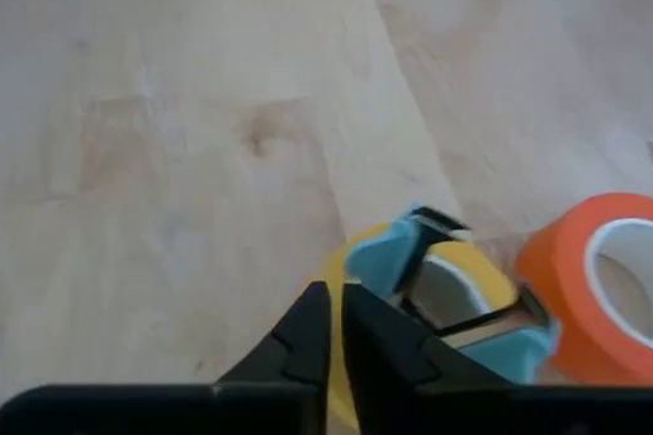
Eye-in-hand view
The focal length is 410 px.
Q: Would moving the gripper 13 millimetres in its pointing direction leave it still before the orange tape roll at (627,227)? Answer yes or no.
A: Yes.
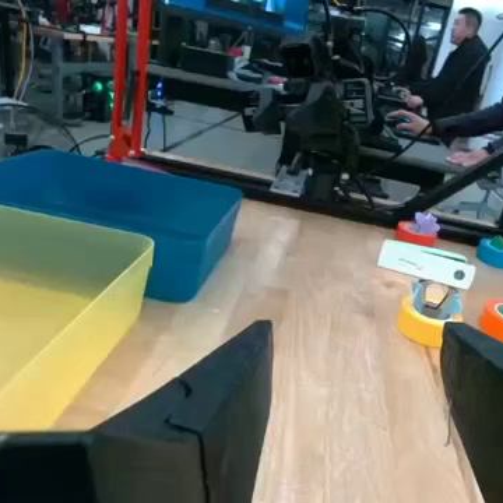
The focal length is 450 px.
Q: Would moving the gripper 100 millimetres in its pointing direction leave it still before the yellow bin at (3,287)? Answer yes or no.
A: Yes.
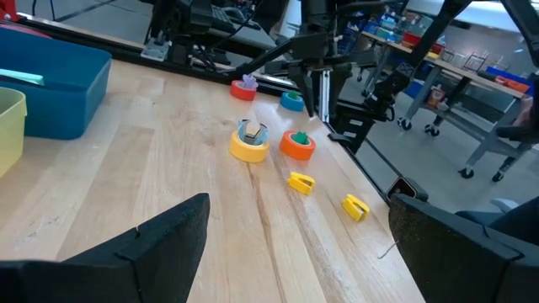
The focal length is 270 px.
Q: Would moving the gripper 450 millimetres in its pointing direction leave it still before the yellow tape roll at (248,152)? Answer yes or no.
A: No.
